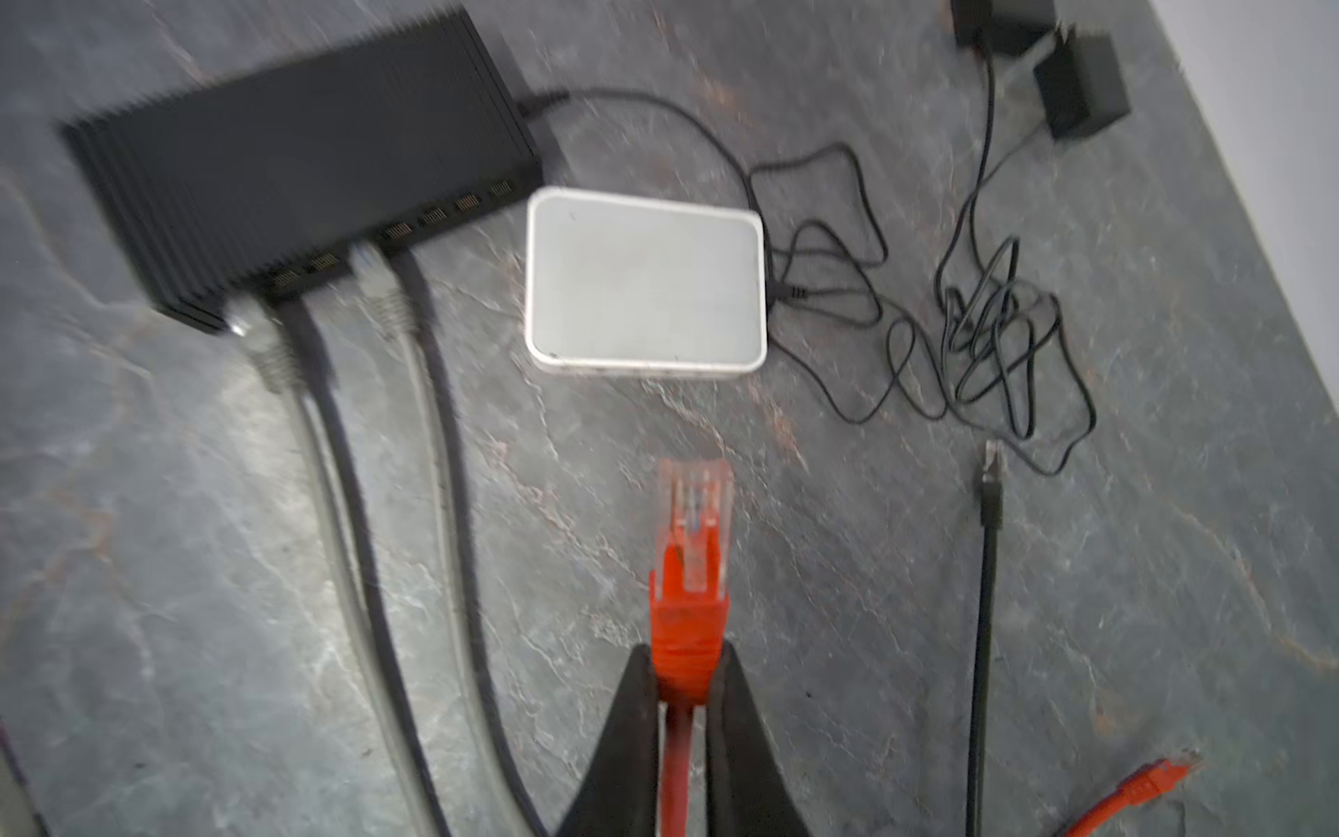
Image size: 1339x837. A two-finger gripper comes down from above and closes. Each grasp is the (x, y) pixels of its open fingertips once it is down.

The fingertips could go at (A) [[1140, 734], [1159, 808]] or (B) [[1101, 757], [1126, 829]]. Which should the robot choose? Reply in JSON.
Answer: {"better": "A", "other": "slips"}

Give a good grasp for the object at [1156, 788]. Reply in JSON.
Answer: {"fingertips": [[1140, 735], [1158, 802]]}

